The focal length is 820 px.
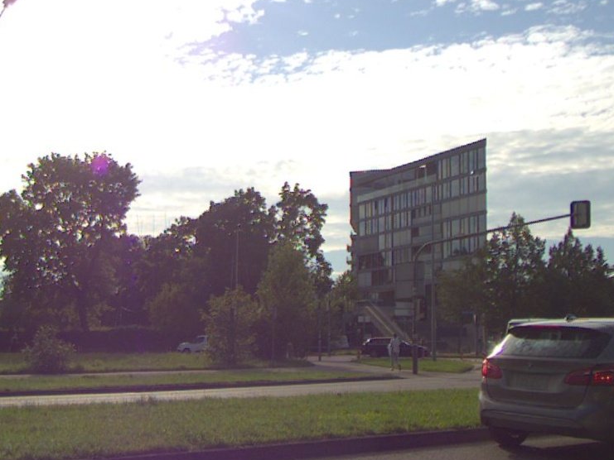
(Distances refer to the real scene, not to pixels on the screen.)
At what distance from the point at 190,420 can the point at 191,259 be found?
6924 cm

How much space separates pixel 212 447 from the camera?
843 centimetres

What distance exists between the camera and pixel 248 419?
993 cm

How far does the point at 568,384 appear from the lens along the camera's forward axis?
9.54 metres

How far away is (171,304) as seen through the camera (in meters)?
75.0

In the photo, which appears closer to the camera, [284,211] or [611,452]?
[611,452]

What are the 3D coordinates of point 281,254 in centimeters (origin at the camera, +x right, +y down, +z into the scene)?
(-152, 133, 4669)

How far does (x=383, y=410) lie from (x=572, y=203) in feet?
75.7

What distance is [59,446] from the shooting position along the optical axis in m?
7.54

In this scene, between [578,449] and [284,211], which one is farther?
[284,211]

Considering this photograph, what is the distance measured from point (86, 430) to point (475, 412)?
4727 millimetres

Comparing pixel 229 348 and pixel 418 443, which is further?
pixel 229 348

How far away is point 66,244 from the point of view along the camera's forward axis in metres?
76.3

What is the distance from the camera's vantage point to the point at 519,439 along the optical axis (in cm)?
1067

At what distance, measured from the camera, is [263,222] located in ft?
258

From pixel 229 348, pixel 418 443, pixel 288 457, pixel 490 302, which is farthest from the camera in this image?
pixel 490 302

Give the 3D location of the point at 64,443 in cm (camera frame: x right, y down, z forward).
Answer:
(-237, 202, 763)

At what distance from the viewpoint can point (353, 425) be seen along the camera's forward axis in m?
10.1

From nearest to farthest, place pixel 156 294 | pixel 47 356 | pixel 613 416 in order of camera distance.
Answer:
pixel 613 416 < pixel 47 356 < pixel 156 294

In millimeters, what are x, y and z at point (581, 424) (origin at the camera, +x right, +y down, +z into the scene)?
(2874, 2040, 9395)

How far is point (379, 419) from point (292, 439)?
1661 mm

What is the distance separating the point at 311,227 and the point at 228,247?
7.97 meters

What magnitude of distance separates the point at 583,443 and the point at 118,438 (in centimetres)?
577
